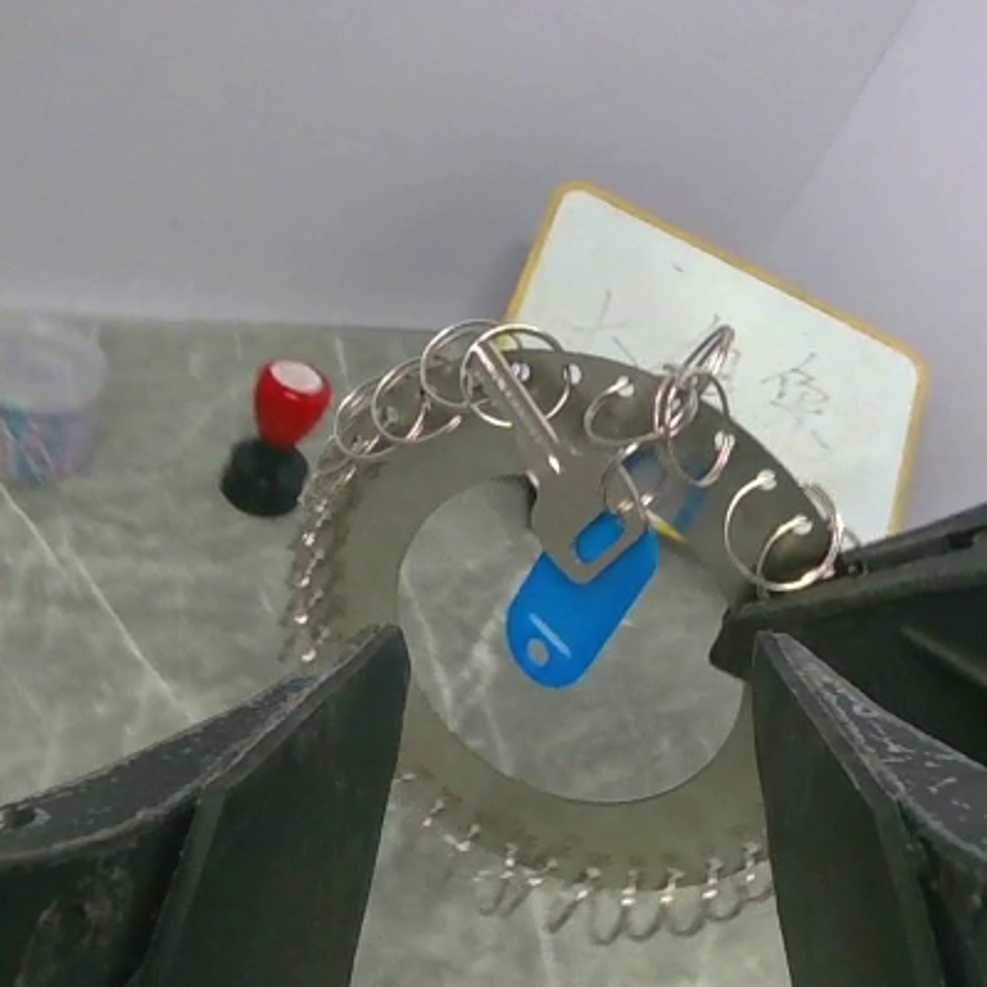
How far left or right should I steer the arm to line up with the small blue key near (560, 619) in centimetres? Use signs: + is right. -1.3
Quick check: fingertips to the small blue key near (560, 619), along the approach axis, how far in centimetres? 3.3
